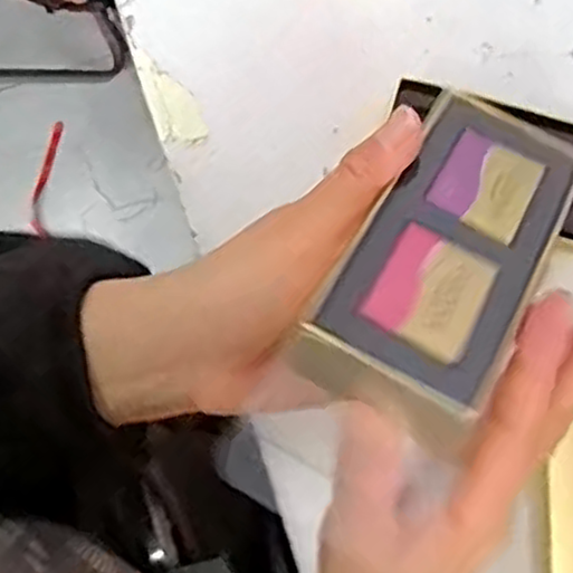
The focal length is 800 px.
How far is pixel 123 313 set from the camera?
285 mm

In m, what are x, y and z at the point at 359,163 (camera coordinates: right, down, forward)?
(0.024, -0.040, 0.256)

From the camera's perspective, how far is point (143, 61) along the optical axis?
42.0 cm

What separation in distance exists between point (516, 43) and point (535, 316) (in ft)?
0.774

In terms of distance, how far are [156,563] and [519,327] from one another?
26.8 centimetres

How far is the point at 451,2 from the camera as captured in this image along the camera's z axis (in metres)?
0.419

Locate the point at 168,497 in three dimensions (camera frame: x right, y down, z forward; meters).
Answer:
(-0.063, 0.111, 0.457)

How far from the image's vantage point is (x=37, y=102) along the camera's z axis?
46.93 inches

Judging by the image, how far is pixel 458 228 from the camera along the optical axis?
0.252m

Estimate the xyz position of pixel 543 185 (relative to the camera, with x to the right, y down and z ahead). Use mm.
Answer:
(87, -34, 264)

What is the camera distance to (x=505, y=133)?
274 mm

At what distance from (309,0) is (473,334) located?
0.258m

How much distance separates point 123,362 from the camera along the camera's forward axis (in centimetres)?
28.8

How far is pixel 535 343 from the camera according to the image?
9.21 inches

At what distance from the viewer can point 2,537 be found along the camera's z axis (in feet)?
1.095

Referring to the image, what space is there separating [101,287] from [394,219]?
0.376ft
